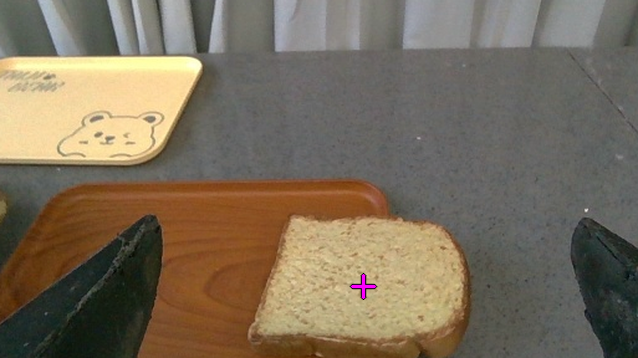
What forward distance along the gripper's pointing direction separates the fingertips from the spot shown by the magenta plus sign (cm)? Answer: The spot shown by the magenta plus sign lies ahead of the gripper tips, along the gripper axis, by 16.8 centimetres.
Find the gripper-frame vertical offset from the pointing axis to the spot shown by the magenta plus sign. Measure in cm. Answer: To line the gripper up with the spot shown by the magenta plus sign in its own frame, it must move 20.7 centimetres down.
